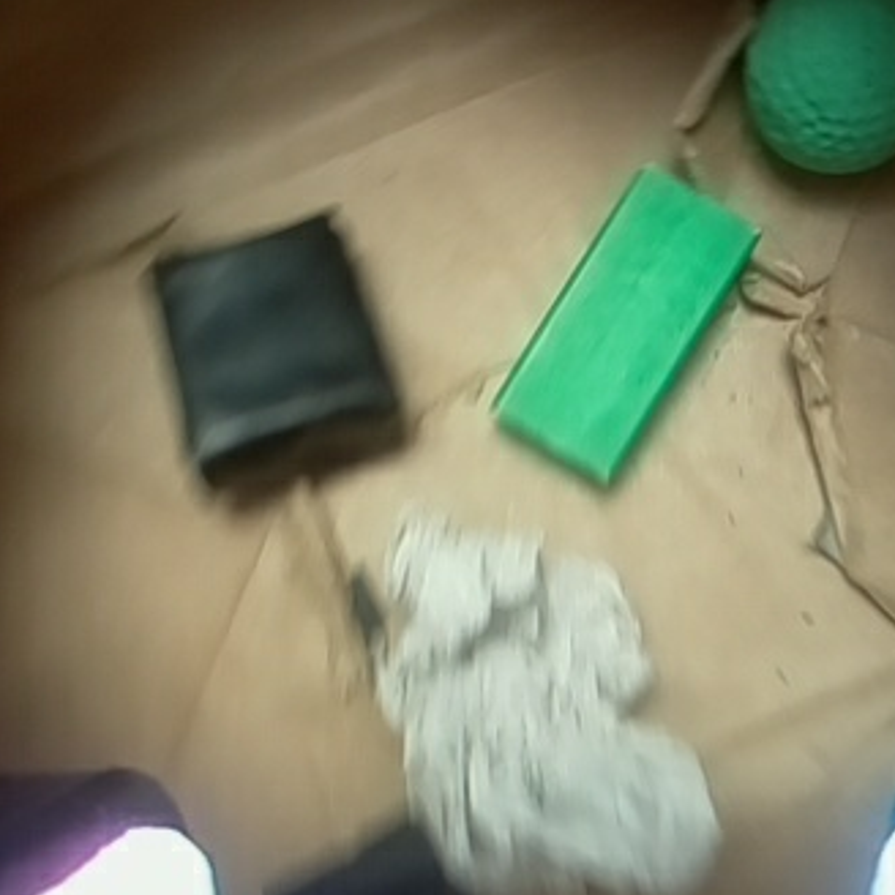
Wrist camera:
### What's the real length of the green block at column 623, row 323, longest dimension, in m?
Roughly 0.065 m.

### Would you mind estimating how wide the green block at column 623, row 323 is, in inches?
Roughly 1.2 in.

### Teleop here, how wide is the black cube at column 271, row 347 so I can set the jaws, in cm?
Roughly 4.0 cm.

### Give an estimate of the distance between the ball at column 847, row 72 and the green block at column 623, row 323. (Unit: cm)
Roughly 6.6 cm.

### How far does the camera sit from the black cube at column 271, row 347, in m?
Roughly 0.174 m.

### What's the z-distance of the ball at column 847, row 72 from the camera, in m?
Roughly 0.174 m.

